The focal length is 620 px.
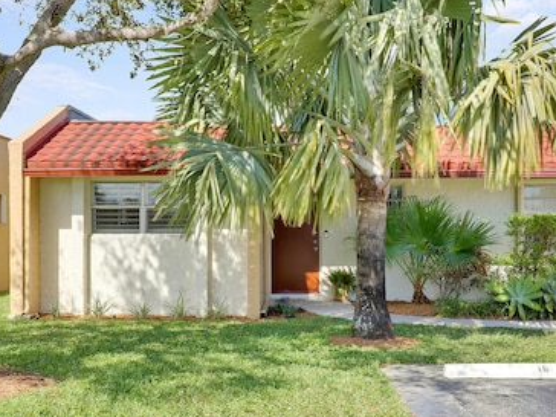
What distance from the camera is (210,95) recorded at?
901cm

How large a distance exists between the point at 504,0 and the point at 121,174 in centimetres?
700

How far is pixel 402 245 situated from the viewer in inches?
480

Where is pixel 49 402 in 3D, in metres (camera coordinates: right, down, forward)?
(-2.09, 1.77, 5.59)

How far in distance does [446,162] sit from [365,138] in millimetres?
4854

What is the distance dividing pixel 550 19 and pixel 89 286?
351 inches

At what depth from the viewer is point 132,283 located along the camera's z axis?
462 inches

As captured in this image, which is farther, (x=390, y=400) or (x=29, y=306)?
(x=29, y=306)

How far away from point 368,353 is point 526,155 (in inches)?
120

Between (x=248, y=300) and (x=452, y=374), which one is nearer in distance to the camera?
(x=452, y=374)

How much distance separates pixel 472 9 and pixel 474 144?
5.77 ft

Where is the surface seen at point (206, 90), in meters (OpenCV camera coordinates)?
(-1.03, -1.69, 8.98)

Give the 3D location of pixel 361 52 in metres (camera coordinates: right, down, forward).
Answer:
(1.00, -1.87, 7.57)

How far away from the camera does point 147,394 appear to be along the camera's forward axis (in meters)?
5.86

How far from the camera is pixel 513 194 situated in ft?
44.7

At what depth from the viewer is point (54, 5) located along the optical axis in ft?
22.8

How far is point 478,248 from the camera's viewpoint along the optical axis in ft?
40.7

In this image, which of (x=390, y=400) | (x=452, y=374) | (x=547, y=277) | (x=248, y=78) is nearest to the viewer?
(x=390, y=400)

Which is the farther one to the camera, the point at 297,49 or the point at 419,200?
the point at 419,200

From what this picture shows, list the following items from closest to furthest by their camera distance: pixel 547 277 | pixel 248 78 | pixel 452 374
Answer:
pixel 452 374, pixel 248 78, pixel 547 277

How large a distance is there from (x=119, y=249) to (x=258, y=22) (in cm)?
564

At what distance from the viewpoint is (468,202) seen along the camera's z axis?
13596 mm

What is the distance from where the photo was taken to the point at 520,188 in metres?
13.1
